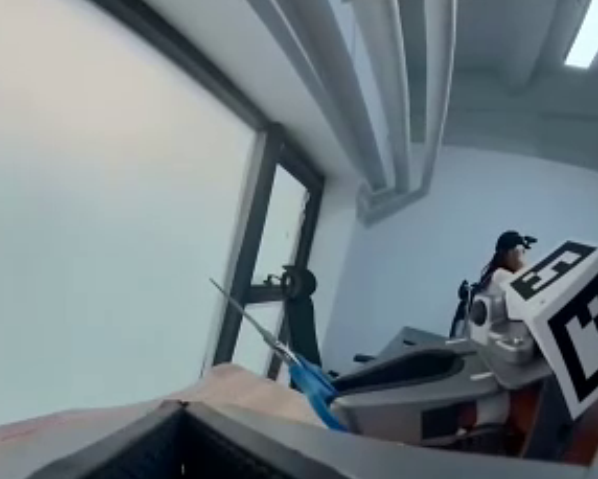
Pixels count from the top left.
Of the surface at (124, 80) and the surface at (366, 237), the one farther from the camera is the surface at (366, 237).
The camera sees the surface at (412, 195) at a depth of 3.185 metres.
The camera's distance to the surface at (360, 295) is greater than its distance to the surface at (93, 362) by 2.337 metres.
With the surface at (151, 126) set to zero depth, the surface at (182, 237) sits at 0.250 metres.
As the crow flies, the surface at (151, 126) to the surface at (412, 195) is 2.744 metres.
